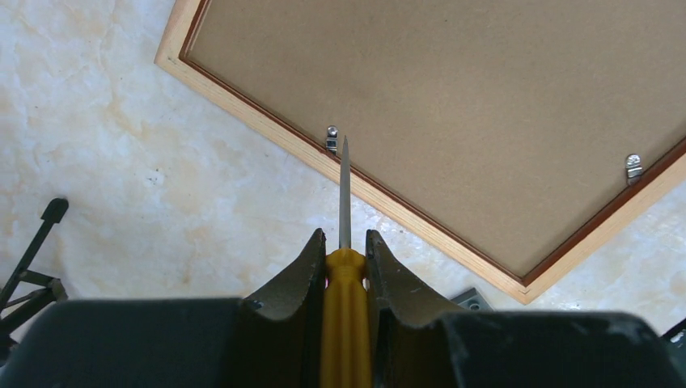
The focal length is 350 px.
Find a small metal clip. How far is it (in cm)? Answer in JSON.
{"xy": [634, 170], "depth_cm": 23.6}
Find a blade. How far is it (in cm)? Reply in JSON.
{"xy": [344, 205], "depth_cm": 15.8}
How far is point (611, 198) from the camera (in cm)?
24.7
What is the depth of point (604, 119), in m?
0.226
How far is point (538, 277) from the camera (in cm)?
27.0
